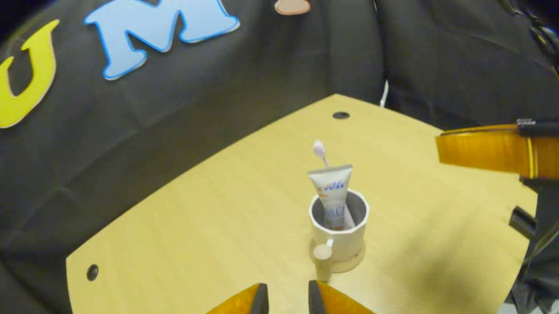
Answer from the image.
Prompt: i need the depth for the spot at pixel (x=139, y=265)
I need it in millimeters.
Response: 442mm

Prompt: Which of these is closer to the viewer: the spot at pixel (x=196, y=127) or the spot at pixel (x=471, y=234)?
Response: The spot at pixel (x=471, y=234)

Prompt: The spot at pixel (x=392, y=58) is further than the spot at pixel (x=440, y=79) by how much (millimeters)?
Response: 162mm

